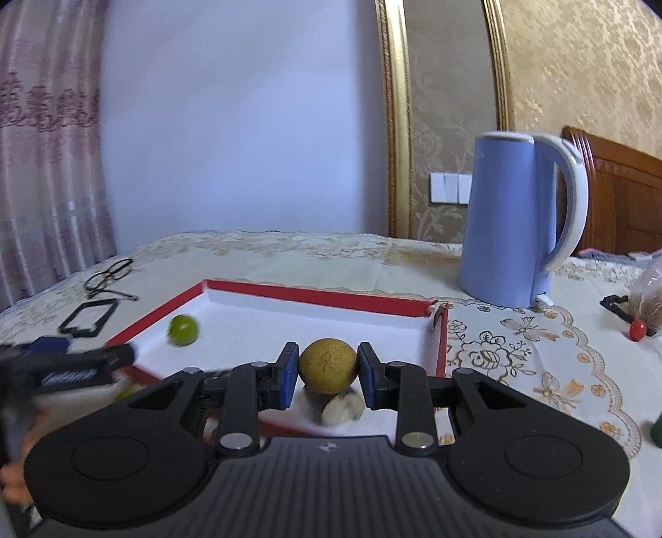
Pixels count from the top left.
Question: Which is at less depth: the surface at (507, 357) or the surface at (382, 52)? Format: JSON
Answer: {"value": "surface at (507, 357)"}

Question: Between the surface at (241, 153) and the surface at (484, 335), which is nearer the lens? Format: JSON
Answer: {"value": "surface at (484, 335)"}

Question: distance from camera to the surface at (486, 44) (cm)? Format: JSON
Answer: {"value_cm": 66.3}

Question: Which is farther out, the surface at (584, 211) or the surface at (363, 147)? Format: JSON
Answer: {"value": "surface at (363, 147)"}

